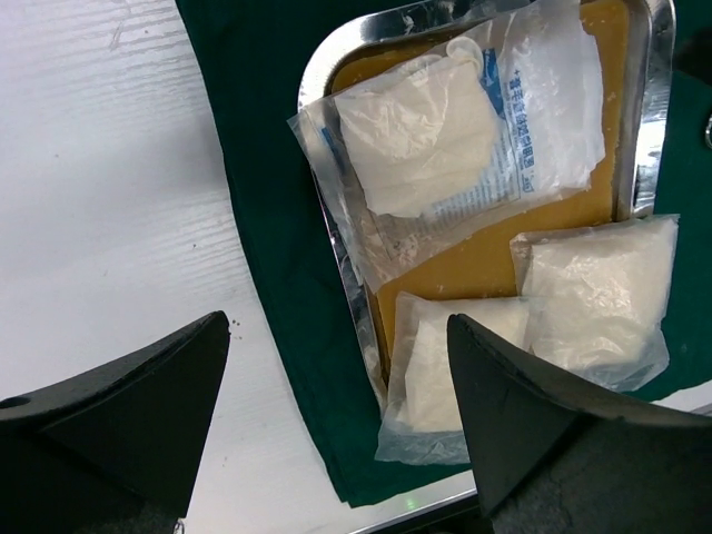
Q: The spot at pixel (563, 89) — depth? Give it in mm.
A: 203 mm
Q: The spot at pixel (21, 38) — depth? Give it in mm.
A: 172 mm
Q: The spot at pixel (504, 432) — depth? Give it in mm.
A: 94 mm
